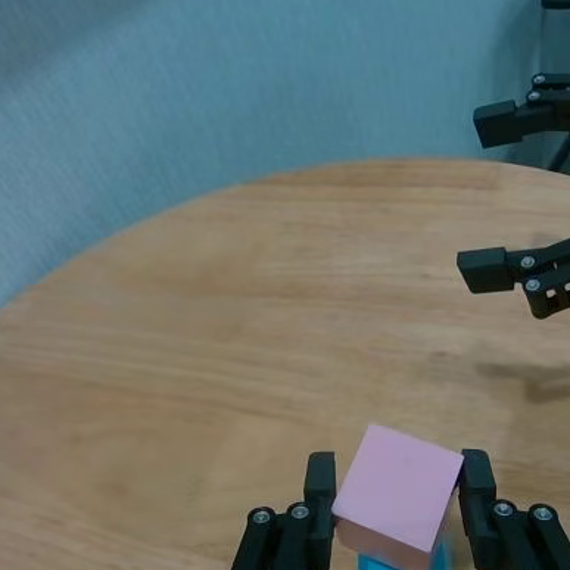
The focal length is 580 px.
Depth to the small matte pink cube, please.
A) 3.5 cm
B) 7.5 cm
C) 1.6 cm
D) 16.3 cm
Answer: D
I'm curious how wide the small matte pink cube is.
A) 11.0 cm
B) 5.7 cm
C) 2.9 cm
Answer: C
